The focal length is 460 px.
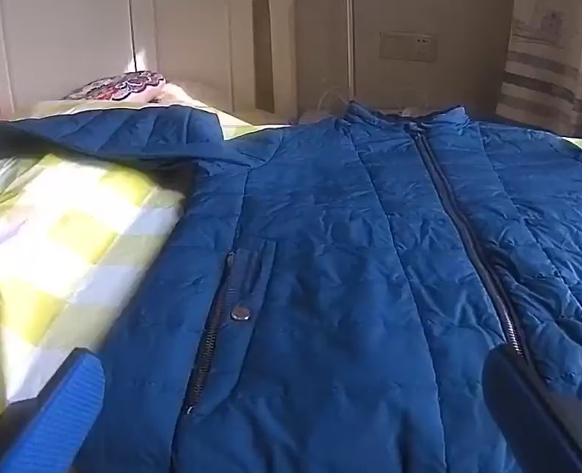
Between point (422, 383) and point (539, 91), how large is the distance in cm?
104.9

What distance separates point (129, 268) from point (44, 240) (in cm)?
8.9

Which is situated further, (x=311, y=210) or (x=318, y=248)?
(x=311, y=210)

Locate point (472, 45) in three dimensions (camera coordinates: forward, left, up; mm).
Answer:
(1262, -560, 586)

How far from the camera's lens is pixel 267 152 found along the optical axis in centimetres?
57.3

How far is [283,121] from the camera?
1.309 metres

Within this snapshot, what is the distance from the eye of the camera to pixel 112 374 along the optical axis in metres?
0.252

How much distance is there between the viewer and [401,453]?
20.3 centimetres

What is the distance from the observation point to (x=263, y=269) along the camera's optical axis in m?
0.342

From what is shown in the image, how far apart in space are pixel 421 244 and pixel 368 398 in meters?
0.164

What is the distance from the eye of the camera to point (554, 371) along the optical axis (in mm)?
219

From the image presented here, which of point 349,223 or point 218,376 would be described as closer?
point 218,376

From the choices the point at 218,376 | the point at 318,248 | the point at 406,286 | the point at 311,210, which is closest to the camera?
the point at 218,376

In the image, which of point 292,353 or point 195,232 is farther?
point 195,232

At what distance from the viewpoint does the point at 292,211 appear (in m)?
0.419

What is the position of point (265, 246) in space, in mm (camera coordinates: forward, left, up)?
(372, 21, -8)

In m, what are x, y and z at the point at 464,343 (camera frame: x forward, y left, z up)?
(0.248, -0.099, -0.062)

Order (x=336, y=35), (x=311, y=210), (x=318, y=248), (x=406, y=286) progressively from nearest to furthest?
(x=406, y=286)
(x=318, y=248)
(x=311, y=210)
(x=336, y=35)

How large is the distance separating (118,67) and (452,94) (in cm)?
107.6

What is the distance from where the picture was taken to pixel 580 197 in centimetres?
40.5

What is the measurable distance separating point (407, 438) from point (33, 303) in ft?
0.964

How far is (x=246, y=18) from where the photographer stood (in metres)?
1.262

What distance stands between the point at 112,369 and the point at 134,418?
0.136 feet
